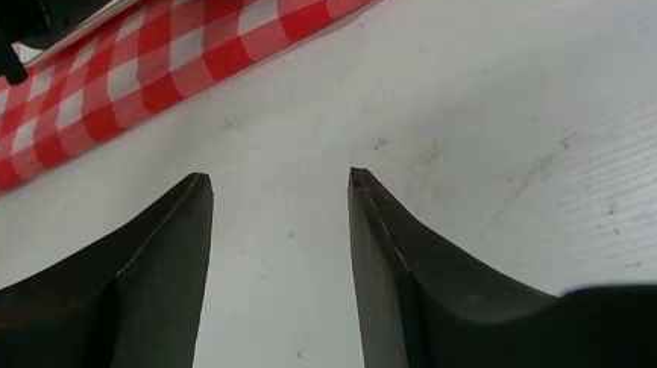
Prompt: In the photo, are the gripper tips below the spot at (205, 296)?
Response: no

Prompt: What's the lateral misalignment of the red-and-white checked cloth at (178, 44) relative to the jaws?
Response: left by 8.1 centimeters

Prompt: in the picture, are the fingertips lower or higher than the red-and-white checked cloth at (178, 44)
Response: lower

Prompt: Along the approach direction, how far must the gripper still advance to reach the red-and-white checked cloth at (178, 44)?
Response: approx. 22.8 centimeters

